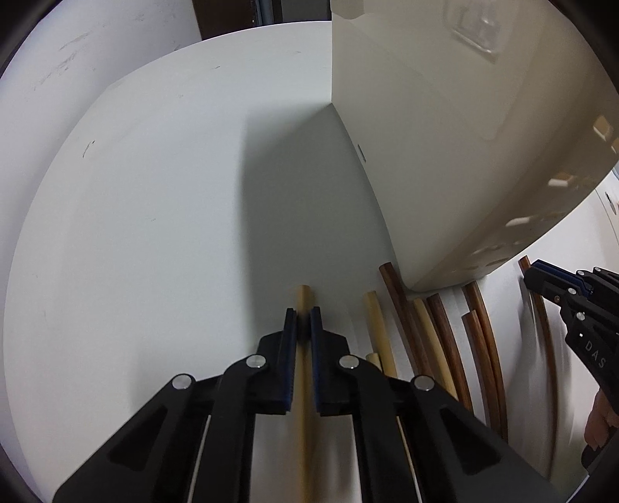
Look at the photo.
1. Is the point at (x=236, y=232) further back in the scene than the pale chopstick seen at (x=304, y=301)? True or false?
true
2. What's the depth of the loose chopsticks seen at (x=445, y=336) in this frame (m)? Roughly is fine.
0.12 m
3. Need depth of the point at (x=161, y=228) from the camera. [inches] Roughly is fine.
6 in
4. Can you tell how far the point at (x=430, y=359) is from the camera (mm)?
112 mm
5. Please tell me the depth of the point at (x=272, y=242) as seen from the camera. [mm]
145 mm
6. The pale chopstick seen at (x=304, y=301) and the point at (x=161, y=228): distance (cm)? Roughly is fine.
12 cm
